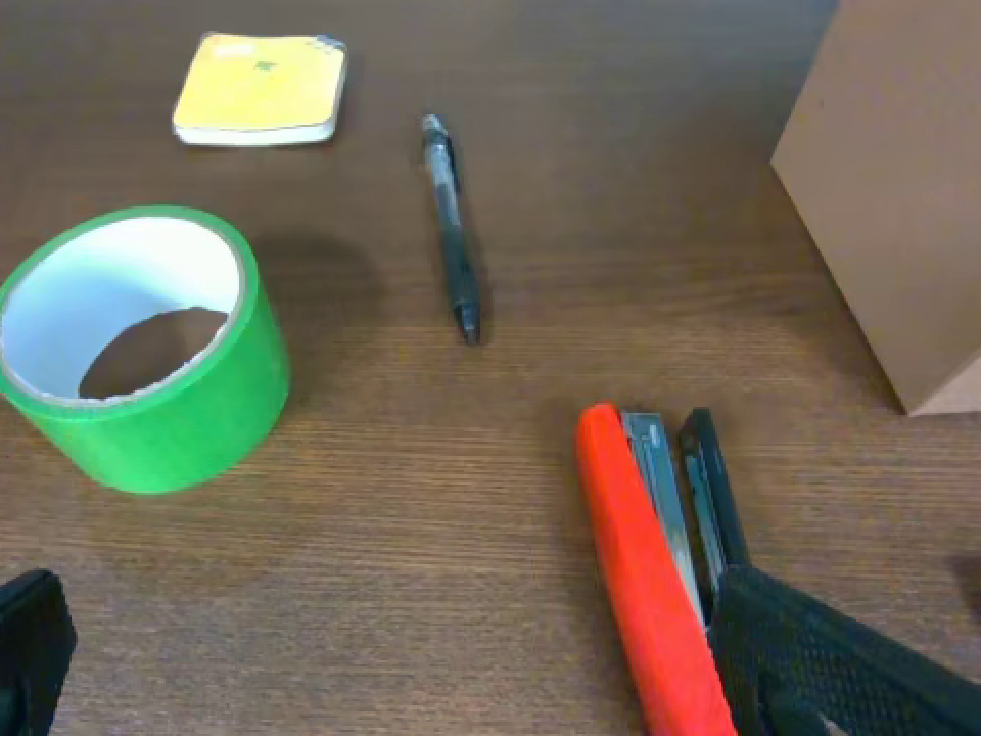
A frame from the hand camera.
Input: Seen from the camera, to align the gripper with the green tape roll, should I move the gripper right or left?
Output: Left.
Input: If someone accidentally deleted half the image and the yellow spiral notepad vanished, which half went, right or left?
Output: Left.
